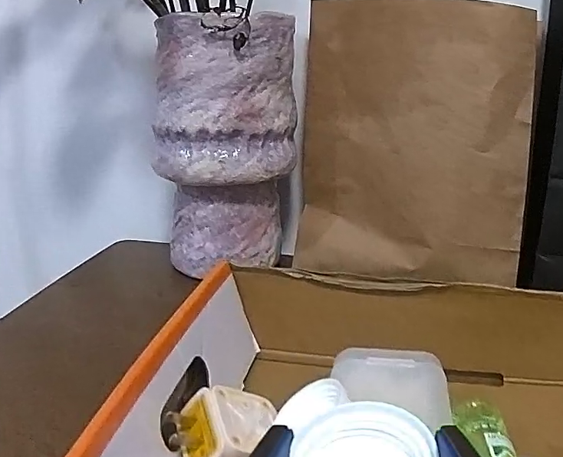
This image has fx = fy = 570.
Comparing how far the spot at pixel (17, 202) and the spot at pixel (266, 80) are from the camera, the nearer is the spot at pixel (266, 80).
Looking through the camera, the cream-coloured block at pixel (225, 425) is about 25 centimeters away.
Out of the cardboard box at pixel (562, 317) and the spot at pixel (145, 117), the one further from the camera is the spot at pixel (145, 117).
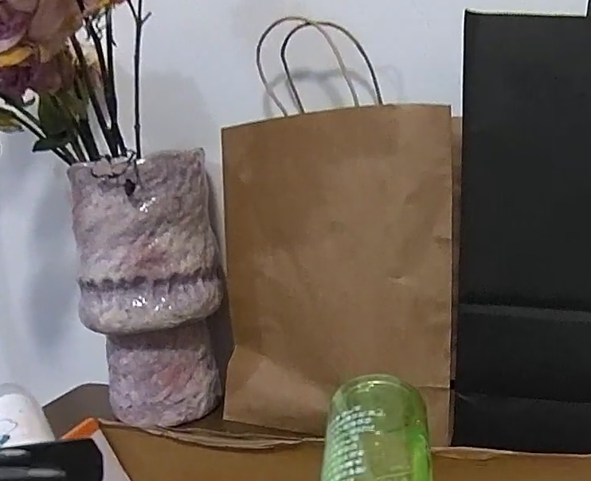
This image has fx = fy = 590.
Comparing how far the spot at pixel (506, 227) and the spot at pixel (53, 356) are from the camera, the nearer is the spot at pixel (506, 227).
Looking through the camera, the spot at pixel (538, 81) is about 36 centimeters away.
Out of the spot at pixel (123, 313) and the spot at pixel (58, 408), the one further from the camera is the spot at pixel (58, 408).
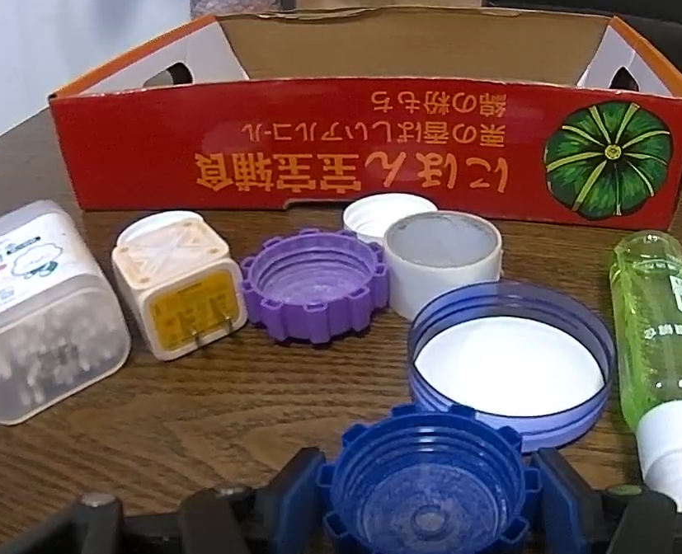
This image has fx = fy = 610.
Comparing how far the wide blue lid at pixel (510, 366) and the dark blue ridged cap at pixel (423, 494) are from the camera, the nearer is the dark blue ridged cap.
Looking through the camera, the purple cap at pixel (316, 288) is about 23 centimeters away.
Out of the cream plug adapter at pixel (180, 284) and the open red cardboard box at pixel (378, 152), the one further from the camera is the open red cardboard box.
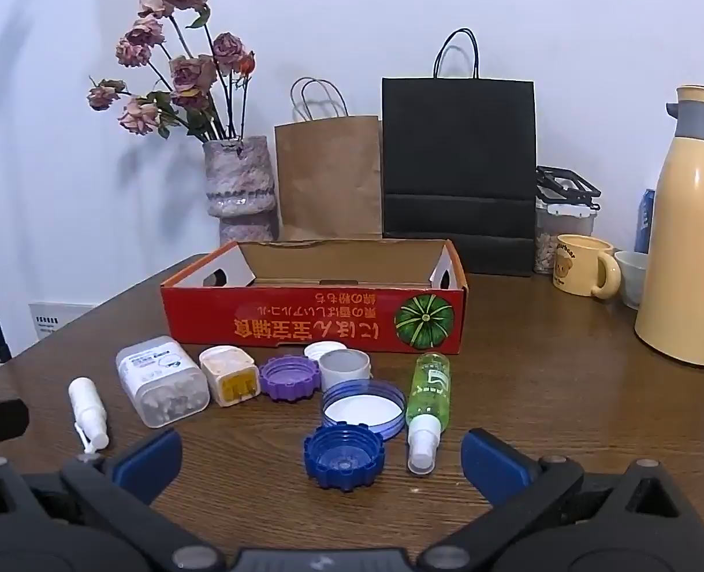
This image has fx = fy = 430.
Comparing how far the green spray bottle at pixel (428, 398) and the grey-white cap at pixel (343, 367) are from the camera, the nearer is the green spray bottle.
Looking through the camera, the spot at pixel (229, 447) is about 30 centimeters away.
